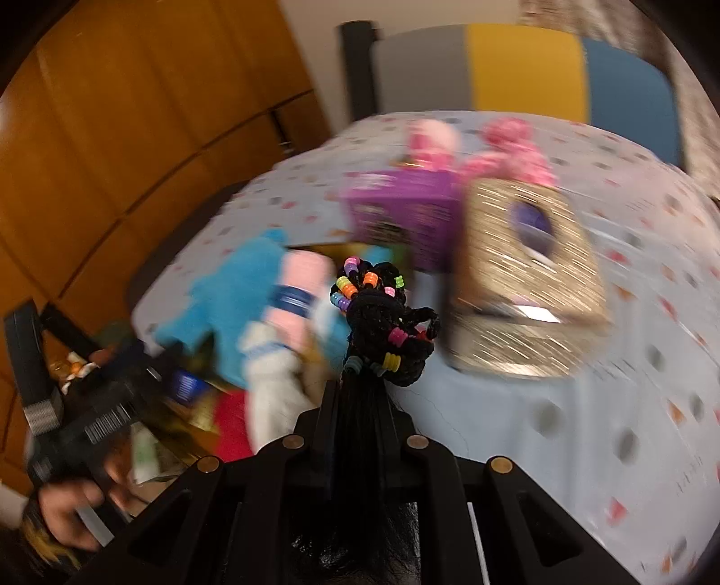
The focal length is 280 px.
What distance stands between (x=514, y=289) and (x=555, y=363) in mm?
75

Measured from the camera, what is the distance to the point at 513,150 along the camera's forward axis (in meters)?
0.21

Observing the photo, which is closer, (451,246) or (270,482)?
(270,482)

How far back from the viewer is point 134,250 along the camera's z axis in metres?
0.71

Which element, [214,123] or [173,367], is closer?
[173,367]

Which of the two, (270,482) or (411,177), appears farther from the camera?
(411,177)

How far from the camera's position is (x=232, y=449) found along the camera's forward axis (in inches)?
8.34

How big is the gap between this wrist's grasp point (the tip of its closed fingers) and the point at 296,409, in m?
0.12

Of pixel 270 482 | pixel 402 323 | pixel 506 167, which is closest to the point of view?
pixel 270 482

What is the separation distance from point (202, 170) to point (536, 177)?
1.07 metres

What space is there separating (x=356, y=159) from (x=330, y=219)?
22.7 centimetres

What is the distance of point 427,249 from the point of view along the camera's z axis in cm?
28.5

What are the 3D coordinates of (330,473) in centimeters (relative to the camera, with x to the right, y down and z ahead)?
(-0.6, 4.5, 6.9)

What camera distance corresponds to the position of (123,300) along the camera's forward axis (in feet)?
2.33

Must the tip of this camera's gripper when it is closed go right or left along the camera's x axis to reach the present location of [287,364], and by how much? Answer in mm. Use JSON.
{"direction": "left", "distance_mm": 59}

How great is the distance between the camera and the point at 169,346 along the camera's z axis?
175mm

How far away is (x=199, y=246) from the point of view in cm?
57.9

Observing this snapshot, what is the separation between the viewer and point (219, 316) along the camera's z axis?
271mm

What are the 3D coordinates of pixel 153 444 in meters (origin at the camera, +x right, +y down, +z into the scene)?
(-0.611, 0.398, 0.610)

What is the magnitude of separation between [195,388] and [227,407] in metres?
0.06

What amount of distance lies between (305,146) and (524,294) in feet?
4.55

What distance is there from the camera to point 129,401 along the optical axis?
0.12 metres

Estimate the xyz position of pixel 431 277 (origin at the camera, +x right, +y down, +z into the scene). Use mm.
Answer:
(89, -42, 308)

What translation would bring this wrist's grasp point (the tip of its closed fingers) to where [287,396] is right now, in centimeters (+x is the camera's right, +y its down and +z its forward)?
(-5.8, 3.4, 9.9)

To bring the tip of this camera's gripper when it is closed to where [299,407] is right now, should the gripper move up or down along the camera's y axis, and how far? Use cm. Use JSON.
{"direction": "down", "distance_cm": 4.5}

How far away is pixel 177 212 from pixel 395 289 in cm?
103.0

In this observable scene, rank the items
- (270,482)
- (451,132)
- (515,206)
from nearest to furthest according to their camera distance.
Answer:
(270,482), (515,206), (451,132)
